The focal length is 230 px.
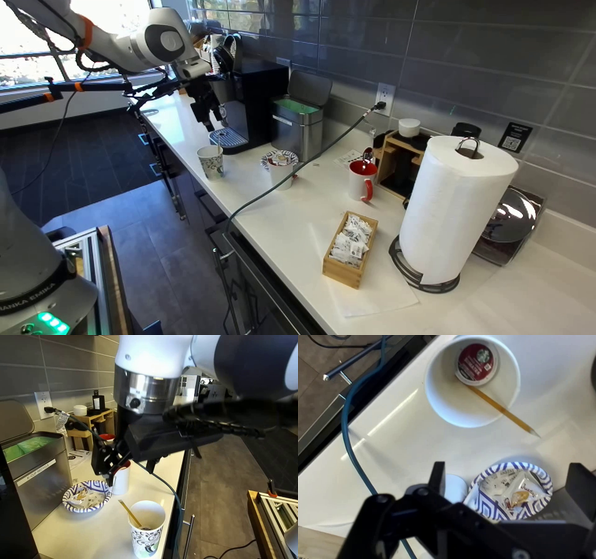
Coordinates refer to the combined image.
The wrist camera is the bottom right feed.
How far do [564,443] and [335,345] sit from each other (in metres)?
1.11

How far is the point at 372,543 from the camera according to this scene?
0.08 metres

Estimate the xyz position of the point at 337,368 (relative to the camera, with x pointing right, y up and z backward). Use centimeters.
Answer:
(-21.0, 15.1, -45.5)

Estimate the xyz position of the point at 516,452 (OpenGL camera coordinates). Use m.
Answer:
(0.121, -0.009, -0.388)

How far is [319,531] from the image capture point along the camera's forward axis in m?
0.55

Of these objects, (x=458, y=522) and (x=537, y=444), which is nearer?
(x=458, y=522)

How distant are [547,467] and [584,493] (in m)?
0.29

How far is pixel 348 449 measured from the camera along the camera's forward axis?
0.37 meters

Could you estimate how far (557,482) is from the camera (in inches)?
16.80

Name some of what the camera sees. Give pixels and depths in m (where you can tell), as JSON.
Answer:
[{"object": "slim yellow-brown stick", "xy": [501, 409], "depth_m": 0.223}, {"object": "teal cord", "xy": [344, 421]}, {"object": "white-rimmed pod", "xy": [476, 363], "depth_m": 0.287}, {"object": "cup", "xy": [464, 408], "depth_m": 0.248}]

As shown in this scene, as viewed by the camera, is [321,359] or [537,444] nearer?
[537,444]

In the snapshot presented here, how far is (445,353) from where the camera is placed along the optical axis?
0.844 ft

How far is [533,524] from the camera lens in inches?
3.69

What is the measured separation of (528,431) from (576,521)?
0.18m

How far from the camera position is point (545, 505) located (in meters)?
0.41

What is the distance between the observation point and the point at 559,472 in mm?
410

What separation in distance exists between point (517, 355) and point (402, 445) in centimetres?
22.9

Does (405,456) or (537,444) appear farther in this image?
(405,456)
